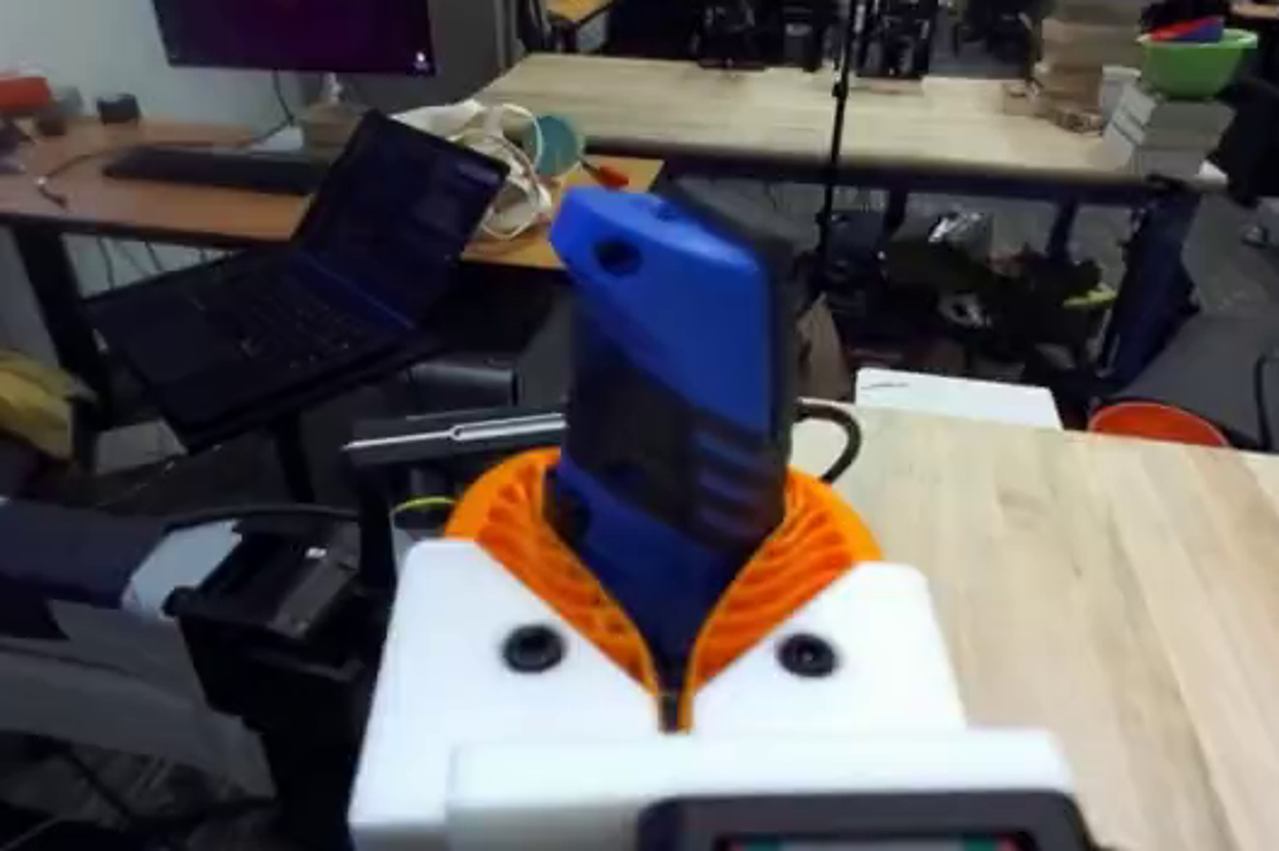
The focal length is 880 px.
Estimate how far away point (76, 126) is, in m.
1.998
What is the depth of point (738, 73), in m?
2.748
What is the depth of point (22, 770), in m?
1.510
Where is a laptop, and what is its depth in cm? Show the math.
Location: (233, 332)
Edges: (151, 392), (495, 160)
Size in pixels = sqrt((495 - 151)**2 + (392 - 160)**2) = 415 px
True size ~ 40.9 cm
Depth = focal length * true size / size in pixels = 880 * 40.9 / 415 = 86.7 cm
